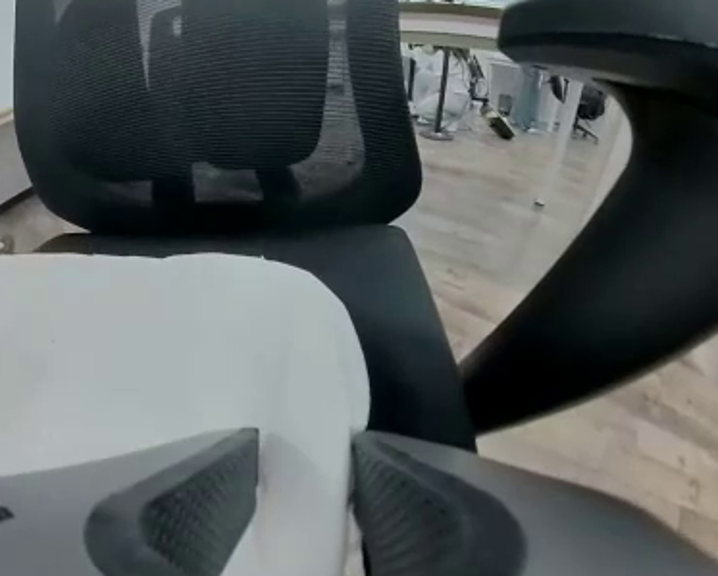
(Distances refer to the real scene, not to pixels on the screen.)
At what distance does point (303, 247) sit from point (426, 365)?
155 millimetres

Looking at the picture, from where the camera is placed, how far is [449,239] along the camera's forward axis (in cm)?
110.5

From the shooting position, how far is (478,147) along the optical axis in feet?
6.961

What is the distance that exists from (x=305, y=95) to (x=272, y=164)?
71mm

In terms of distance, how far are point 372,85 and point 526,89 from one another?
3760 mm

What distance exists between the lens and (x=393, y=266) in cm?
24.0

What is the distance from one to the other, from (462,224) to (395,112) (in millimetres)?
1051

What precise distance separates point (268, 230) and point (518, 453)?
68.6cm

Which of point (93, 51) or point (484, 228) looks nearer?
point (93, 51)

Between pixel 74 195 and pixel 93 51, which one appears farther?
pixel 74 195

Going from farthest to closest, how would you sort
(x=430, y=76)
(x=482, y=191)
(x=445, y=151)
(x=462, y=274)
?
1. (x=430, y=76)
2. (x=445, y=151)
3. (x=482, y=191)
4. (x=462, y=274)

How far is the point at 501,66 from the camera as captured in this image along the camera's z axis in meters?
3.060

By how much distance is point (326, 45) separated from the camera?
0.654 ft

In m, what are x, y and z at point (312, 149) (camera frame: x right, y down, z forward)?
(-0.039, -0.128, 0.252)

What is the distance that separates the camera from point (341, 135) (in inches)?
9.64

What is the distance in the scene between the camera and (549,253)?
109.0 centimetres

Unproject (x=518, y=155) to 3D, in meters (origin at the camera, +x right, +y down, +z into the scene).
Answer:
(1.251, -1.003, 2.069)

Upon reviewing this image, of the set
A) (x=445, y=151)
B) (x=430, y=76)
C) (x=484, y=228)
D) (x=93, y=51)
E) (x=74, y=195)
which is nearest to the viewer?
(x=93, y=51)

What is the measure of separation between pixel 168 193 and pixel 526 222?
1394 mm

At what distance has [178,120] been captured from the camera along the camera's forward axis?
8.77 inches

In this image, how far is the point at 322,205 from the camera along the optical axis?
11.39 inches

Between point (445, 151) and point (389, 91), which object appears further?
point (445, 151)

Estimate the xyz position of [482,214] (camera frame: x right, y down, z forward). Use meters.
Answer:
(0.552, -0.321, 1.271)
